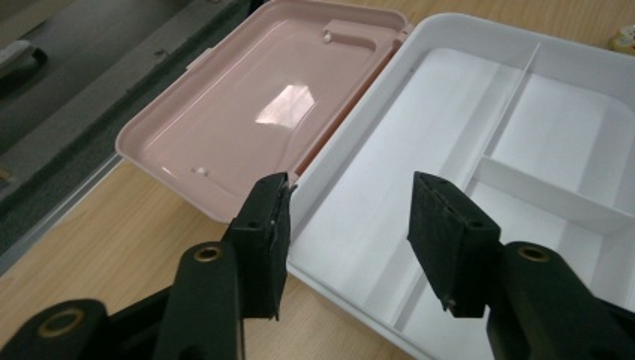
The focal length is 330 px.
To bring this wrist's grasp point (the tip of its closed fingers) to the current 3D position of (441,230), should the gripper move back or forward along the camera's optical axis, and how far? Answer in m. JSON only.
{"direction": "back", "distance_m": 0.032}

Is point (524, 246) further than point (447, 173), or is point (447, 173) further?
point (447, 173)

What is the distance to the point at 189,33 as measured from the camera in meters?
1.448

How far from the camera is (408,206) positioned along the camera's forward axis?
0.634 feet

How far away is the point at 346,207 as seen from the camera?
19.6 cm

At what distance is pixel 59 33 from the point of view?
1557mm

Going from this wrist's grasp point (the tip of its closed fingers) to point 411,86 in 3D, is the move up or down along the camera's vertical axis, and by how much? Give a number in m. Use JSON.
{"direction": "up", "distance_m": 0.076}

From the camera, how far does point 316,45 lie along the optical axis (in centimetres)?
30.2

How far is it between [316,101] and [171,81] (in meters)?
1.246

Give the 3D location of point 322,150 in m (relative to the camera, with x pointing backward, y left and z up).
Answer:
(-0.188, -0.003, 0.017)

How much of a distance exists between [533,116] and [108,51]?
1.727 metres

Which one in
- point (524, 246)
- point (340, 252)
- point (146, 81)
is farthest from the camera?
point (146, 81)

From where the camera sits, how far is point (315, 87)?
27.3cm

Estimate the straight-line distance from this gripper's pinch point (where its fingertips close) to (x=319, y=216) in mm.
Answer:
83

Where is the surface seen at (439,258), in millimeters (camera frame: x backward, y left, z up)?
(-82, -31, -20)

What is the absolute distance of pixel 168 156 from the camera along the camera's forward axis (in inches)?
9.99

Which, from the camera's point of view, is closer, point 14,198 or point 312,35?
point 312,35

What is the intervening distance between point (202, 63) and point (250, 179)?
12.5 centimetres

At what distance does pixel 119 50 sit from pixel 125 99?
0.324m

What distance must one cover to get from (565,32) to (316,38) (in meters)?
0.320

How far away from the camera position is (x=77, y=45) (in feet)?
4.916

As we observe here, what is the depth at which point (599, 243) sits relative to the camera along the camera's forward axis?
0.175 m

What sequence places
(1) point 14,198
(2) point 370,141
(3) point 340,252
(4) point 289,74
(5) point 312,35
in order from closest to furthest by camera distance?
(3) point 340,252
(2) point 370,141
(4) point 289,74
(5) point 312,35
(1) point 14,198

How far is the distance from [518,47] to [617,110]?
7.4 centimetres

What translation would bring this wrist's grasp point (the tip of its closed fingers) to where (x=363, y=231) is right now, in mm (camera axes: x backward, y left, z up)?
(-74, -17, -22)

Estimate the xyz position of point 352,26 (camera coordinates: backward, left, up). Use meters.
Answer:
(-0.294, -0.032, 0.140)

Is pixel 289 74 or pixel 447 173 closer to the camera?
pixel 447 173
